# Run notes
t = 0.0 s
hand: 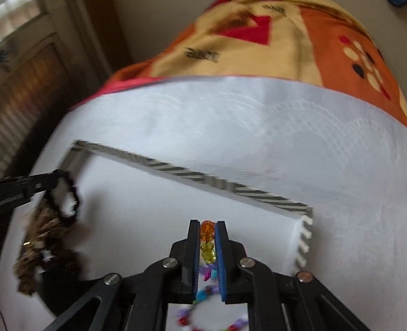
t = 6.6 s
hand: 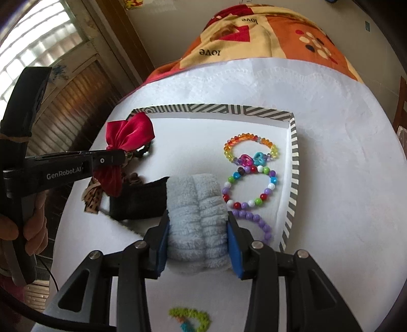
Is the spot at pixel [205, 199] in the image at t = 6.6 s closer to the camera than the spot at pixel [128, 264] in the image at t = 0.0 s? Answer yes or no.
Yes
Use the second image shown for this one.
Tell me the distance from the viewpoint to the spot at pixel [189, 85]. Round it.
12 inches
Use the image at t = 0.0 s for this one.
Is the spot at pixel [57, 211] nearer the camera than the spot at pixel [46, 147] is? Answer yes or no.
Yes
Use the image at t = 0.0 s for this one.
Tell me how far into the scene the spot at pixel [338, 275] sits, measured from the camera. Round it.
6 inches
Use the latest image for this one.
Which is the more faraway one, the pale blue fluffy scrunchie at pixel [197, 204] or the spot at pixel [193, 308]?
The spot at pixel [193, 308]
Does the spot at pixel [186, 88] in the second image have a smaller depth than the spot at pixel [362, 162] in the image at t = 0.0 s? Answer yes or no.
No
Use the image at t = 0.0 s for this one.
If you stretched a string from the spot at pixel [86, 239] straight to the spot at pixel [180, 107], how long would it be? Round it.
8 inches
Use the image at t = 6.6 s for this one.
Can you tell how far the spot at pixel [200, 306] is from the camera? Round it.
6 inches
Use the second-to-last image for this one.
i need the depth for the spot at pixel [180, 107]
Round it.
10 inches
